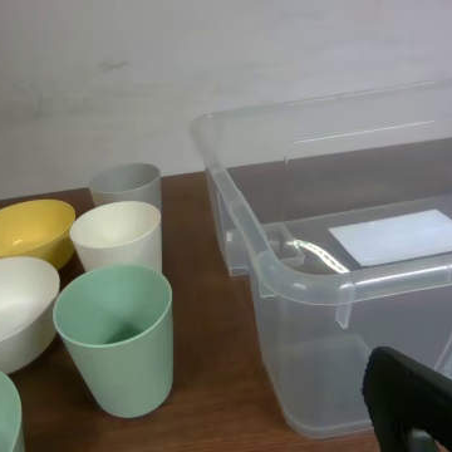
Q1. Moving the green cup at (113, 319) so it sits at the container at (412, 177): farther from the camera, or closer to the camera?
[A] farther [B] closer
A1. A

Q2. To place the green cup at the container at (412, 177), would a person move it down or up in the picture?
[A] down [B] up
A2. B

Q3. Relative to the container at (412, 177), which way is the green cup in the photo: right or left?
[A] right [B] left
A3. B

